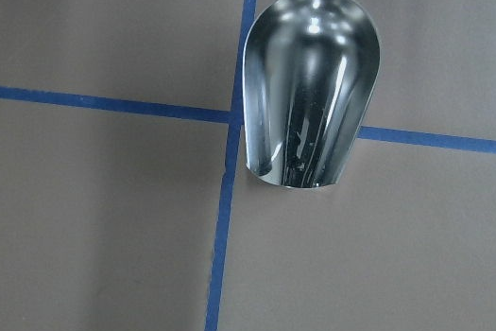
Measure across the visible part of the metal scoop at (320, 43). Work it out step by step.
Physical size ≈ 9.4 cm
Opposite edges: (246, 43), (378, 43)
Apparent size = 378 - 246 = 132 px
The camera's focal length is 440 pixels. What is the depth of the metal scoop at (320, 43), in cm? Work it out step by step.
Depth = focal length · physical size / apparent size = 440 · 9.4 / 132 = 31.3 cm
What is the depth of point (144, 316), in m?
0.35
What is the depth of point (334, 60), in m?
0.31
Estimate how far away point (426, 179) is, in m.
0.35
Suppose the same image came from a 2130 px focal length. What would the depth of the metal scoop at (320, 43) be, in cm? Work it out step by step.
Depth = focal length · physical size / apparent size = 2130 · 9.4 / 132 = 151.7 cm
